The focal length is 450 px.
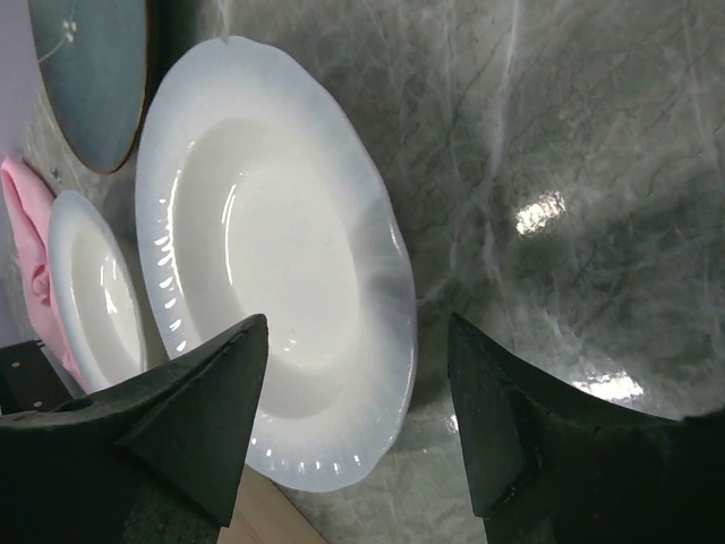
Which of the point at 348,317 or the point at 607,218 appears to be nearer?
the point at 607,218

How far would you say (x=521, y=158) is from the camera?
15.2 centimetres

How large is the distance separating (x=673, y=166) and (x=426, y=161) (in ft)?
0.273

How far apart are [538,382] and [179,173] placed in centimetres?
21.7

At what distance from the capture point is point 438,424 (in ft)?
0.655

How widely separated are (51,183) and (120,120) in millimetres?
256

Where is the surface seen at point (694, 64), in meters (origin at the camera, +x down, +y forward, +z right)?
(-0.055, 0.117, 0.086)

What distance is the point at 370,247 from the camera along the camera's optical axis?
149 mm

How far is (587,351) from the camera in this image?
15.0cm

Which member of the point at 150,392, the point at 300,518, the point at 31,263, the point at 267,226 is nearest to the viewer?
the point at 150,392

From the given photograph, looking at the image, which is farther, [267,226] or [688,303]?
[267,226]

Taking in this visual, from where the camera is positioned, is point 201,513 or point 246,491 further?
point 246,491

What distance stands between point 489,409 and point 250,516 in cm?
25.3

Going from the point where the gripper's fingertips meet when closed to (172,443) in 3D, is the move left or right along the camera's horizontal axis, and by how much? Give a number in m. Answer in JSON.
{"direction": "left", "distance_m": 0.030}

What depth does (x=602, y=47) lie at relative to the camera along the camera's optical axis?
12.9 centimetres

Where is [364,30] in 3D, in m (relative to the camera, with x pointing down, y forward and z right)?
(-0.099, 0.183, -0.003)

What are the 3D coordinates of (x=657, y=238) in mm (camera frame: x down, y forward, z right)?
(-9, 130, 85)

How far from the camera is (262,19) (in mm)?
221

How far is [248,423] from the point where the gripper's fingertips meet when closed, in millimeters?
45

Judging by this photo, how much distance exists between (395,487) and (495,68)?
7.79 inches

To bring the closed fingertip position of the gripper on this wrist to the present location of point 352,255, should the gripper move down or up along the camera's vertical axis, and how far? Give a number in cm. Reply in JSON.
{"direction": "up", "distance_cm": 2.4}

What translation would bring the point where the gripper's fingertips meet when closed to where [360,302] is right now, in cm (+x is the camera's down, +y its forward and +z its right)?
(-0.7, 1.4, 0.2)

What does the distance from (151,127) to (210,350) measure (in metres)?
0.176

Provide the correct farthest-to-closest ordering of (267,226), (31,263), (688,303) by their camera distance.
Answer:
(31,263), (267,226), (688,303)

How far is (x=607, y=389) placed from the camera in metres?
0.148

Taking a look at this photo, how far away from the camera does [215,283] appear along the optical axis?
10.58 inches

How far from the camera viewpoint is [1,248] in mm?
761
